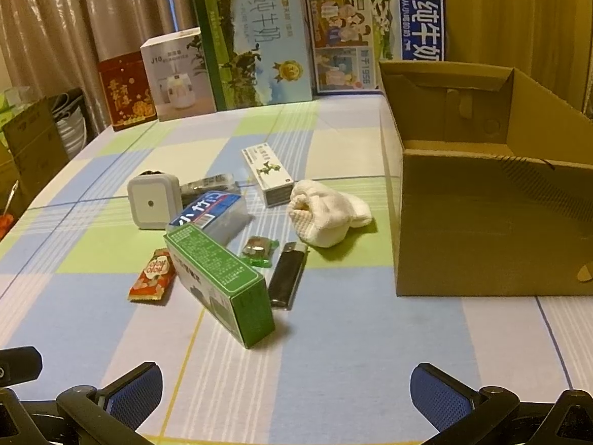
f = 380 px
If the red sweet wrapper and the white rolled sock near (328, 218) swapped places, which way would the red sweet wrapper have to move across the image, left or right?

right

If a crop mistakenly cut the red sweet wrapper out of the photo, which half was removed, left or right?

left

